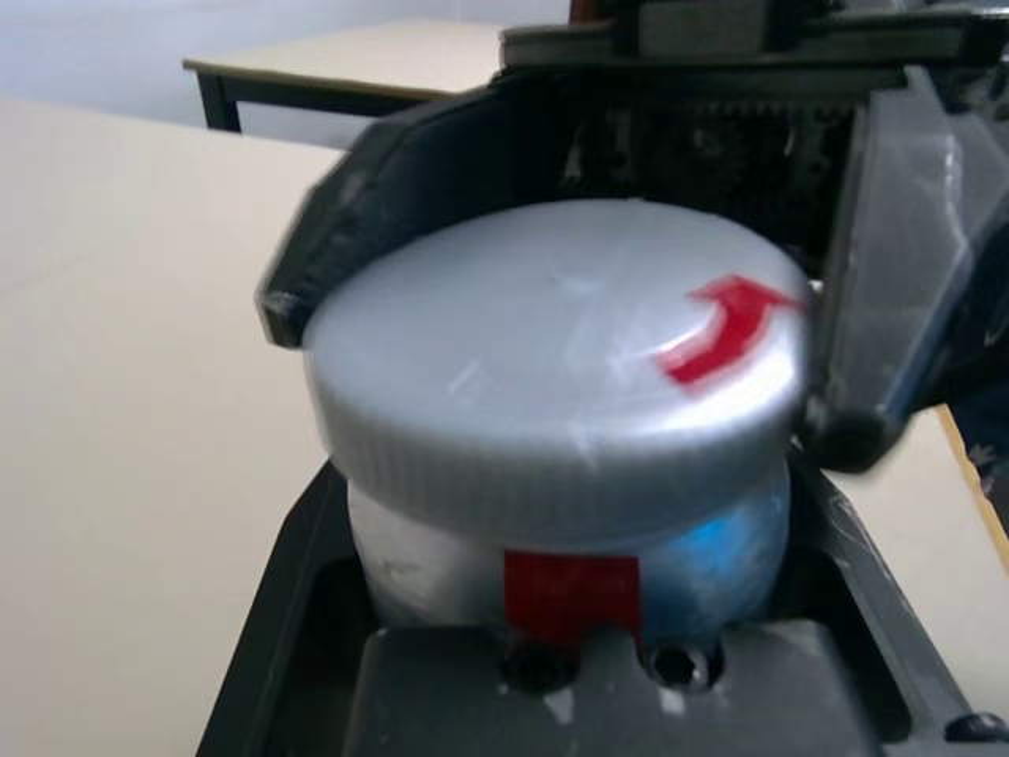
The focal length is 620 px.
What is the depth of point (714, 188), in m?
0.130
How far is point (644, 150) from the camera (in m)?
0.134
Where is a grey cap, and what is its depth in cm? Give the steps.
Location: (555, 374)
Opposite edges: (309, 374), (803, 374)
Apparent size = 803 - 309 = 494 px
Actual size ≈ 5.3 cm
Depth = focal length · actual size / apparent size = 620 · 5.3 / 494 = 6.7 cm
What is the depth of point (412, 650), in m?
0.061
